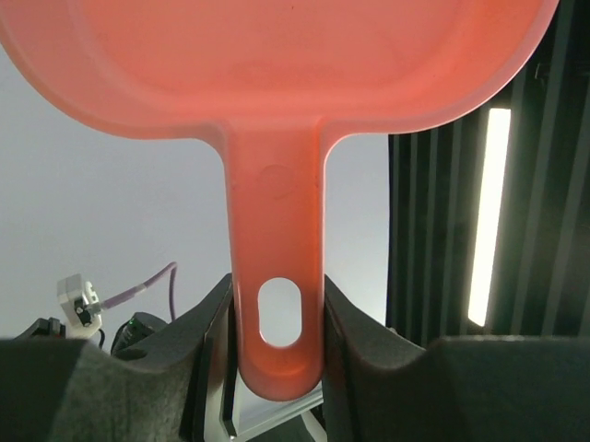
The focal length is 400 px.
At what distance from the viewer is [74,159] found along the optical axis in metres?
0.614

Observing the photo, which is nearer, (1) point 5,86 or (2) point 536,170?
(1) point 5,86

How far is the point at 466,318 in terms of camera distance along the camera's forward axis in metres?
2.423

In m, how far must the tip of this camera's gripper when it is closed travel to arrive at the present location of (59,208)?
0.608

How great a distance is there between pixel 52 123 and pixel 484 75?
0.645m

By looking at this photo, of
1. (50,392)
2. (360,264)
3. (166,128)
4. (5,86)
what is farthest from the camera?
(360,264)

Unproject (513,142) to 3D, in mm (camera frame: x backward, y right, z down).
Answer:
(-2065, 1127, -406)

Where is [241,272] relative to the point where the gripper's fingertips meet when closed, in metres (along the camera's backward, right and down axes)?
(0.037, -0.009, -0.006)

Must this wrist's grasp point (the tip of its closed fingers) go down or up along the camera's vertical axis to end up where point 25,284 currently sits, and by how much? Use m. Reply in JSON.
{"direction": "down", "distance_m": 0.084}

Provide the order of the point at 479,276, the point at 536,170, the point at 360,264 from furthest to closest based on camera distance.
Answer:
the point at 479,276 → the point at 536,170 → the point at 360,264

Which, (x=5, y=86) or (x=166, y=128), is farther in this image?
(x=5, y=86)

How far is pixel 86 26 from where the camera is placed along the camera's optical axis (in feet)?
0.344

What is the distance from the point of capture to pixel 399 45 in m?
0.109

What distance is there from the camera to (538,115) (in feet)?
6.409

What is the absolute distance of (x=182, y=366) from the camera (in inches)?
2.46

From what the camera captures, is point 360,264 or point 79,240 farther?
point 360,264

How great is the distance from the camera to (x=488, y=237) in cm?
225.6

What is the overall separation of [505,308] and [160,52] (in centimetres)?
257.8

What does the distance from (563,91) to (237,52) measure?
7.292 ft

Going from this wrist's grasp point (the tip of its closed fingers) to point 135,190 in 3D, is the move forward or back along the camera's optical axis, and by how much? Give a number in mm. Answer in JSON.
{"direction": "forward", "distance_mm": 528}

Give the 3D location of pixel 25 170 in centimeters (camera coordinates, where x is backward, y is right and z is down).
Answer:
(-58.6, -41.0, -7.6)

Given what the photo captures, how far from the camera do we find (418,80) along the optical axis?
0.111 m

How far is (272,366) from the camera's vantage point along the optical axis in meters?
0.115

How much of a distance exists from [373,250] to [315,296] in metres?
0.948

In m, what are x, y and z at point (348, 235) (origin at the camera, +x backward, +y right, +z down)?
(-0.977, 0.131, 0.035)

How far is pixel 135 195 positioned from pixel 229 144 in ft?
2.080
